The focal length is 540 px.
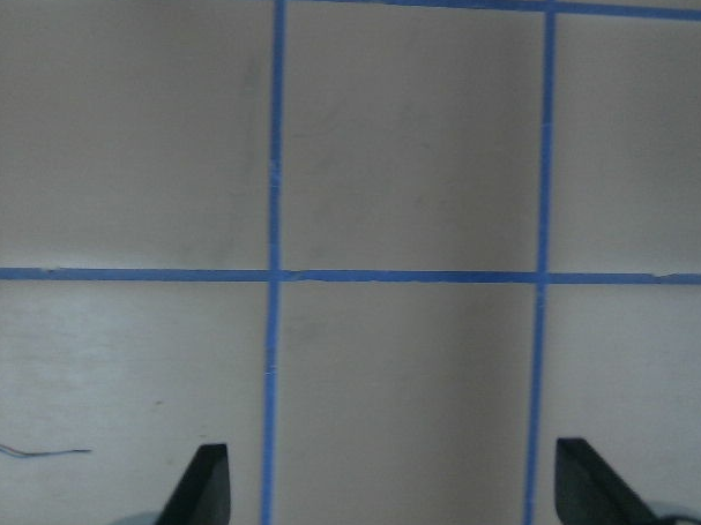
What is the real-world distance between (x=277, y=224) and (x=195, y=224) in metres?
0.07

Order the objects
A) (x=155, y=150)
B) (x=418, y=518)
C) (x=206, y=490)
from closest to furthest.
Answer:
1. (x=206, y=490)
2. (x=155, y=150)
3. (x=418, y=518)

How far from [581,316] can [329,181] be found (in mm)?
257

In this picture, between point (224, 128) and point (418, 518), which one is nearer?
point (224, 128)

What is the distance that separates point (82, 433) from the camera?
454 millimetres

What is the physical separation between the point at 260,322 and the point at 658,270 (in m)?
0.36

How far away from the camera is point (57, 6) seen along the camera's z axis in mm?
434

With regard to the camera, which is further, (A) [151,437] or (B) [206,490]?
(A) [151,437]

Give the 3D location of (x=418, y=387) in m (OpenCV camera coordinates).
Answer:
(0.060, 0.111, 0.477)

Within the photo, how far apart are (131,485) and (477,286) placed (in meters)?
0.35

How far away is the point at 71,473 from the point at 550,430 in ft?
1.38

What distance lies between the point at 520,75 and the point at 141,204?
13.54 inches

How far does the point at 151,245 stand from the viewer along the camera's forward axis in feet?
1.48

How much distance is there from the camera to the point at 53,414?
45.1 centimetres

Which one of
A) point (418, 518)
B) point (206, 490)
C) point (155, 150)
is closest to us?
point (206, 490)

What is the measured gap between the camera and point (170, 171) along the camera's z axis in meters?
0.45

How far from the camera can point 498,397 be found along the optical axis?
48.4 cm

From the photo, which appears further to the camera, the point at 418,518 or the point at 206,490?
the point at 418,518

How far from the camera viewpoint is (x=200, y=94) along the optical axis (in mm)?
447

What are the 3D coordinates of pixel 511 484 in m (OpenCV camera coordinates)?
(0.146, 0.202, 0.490)

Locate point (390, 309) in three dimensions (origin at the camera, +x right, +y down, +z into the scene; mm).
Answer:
(35, 42, 471)

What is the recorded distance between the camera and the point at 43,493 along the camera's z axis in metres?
0.45

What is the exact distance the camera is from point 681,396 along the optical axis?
0.50 meters
